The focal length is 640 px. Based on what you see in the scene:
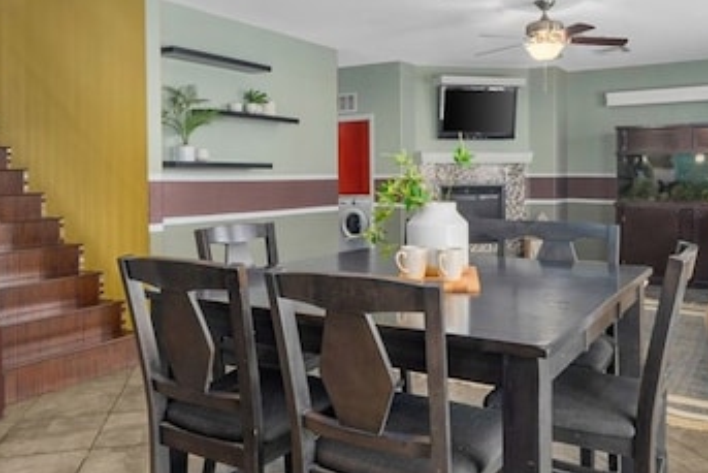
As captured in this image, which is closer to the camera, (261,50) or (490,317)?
(490,317)

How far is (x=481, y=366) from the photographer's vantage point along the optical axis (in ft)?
5.04

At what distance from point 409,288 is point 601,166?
703 cm

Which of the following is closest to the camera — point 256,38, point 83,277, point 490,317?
point 490,317

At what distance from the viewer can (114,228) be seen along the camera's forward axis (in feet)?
15.2

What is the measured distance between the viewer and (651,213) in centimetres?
680

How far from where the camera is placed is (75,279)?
450 cm

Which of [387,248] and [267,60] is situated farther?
[267,60]

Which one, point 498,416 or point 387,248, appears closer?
point 498,416

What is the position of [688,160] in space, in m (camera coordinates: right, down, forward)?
(3.71, -0.85, 6.80)

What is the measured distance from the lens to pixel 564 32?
14.1ft

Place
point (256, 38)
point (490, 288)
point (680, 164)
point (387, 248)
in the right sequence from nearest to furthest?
point (490, 288) → point (387, 248) → point (256, 38) → point (680, 164)

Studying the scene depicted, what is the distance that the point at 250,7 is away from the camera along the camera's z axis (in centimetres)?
502

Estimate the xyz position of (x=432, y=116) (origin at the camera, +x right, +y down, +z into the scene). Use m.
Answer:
(0.95, -1.43, 7.53)

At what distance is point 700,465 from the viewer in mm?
2672

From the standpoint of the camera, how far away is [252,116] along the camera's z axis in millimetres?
5420

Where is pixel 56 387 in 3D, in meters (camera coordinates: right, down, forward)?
(-1.72, 0.87, 3.95)

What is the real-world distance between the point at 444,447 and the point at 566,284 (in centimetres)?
93

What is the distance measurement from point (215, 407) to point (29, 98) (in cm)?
422

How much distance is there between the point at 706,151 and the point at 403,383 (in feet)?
18.3

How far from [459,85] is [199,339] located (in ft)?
20.3

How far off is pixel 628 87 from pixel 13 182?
637 centimetres

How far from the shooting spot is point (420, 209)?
2.27m
